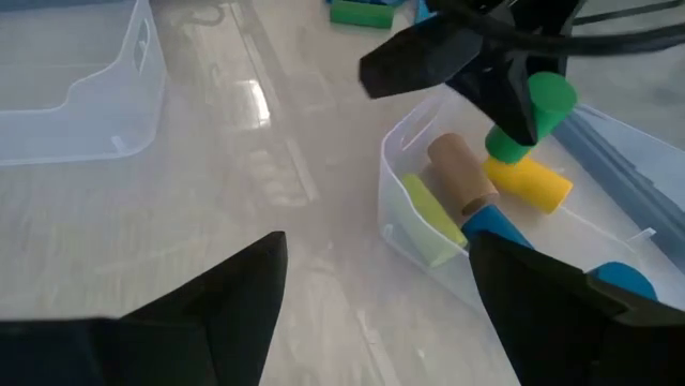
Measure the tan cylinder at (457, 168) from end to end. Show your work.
Actual size ≈ 6.5 cm
Endpoints: (438, 137), (482, 207)
Size in the image = √((482 − 438)² + (207 − 137)²) = 83 px
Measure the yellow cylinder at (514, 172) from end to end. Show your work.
Actual size ≈ 6.1 cm
Endpoints: (488, 158), (563, 199)
Size in the image = √((563 − 488)² + (199 − 158)²) = 85 px
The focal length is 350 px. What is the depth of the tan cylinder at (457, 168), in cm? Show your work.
Depth = focal length × actual size ÷ size in the image = 350 × 6.5 ÷ 83 = 27.4 cm
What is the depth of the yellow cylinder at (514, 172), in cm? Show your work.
Depth = focal length × actual size ÷ size in the image = 350 × 6.1 ÷ 85 = 25.1 cm
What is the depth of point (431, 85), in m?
0.149
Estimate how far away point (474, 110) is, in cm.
34.3
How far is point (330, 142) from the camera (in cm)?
30.8
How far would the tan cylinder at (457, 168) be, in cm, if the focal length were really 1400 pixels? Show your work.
Depth = focal length × actual size ÷ size in the image = 1400 × 6.5 ÷ 83 = 109.6 cm
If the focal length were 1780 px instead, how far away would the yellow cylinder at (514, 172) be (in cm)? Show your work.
Depth = focal length × actual size ÷ size in the image = 1780 × 6.1 ÷ 85 = 127.7 cm
